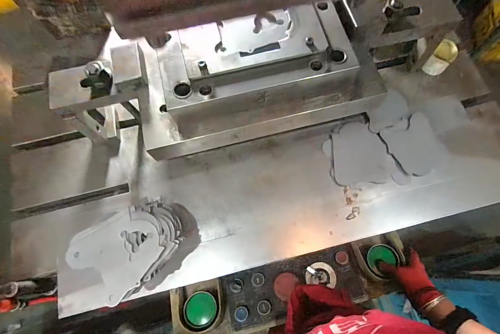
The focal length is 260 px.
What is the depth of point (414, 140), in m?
0.604
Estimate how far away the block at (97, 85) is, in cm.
53.8
